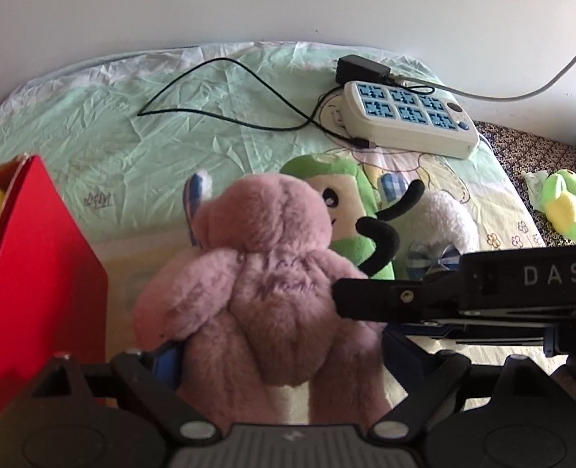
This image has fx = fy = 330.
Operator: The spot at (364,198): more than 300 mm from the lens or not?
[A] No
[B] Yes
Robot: [A] No
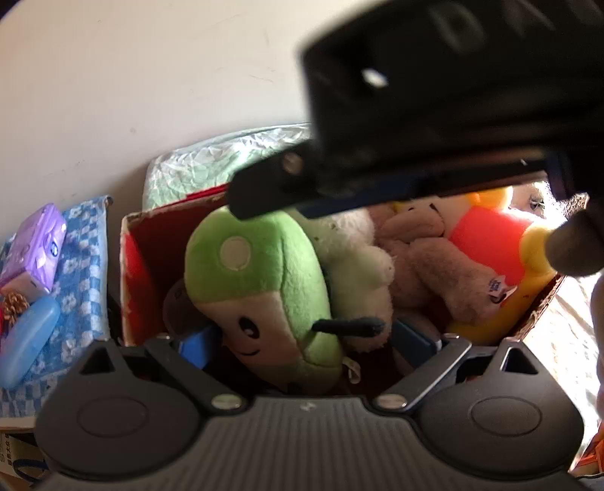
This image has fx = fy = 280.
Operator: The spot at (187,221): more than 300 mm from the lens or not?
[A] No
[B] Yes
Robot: [A] No
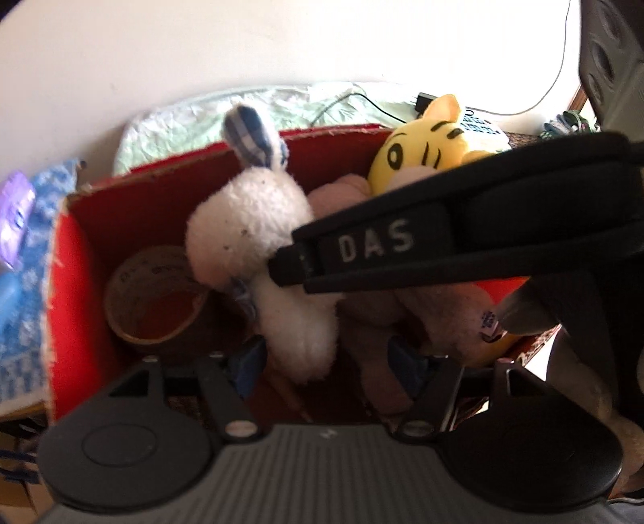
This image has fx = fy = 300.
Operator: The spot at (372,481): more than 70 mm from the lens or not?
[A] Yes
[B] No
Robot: [B] No
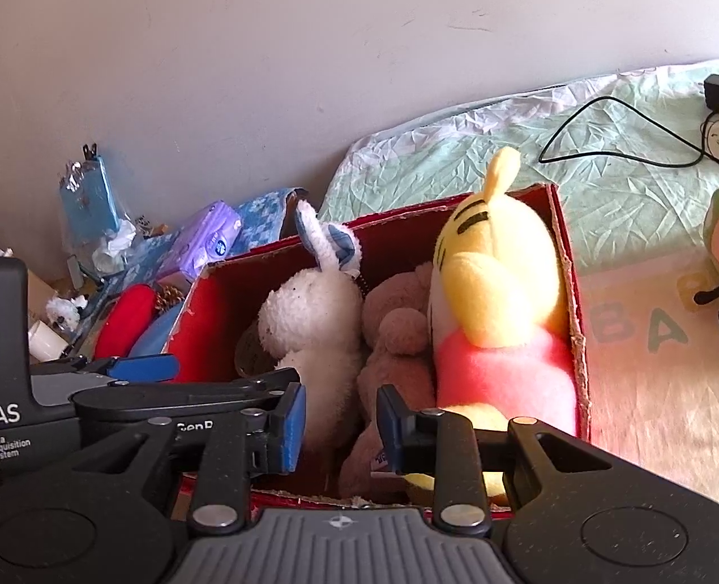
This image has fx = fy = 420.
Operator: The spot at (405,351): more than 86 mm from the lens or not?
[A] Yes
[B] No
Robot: [A] Yes
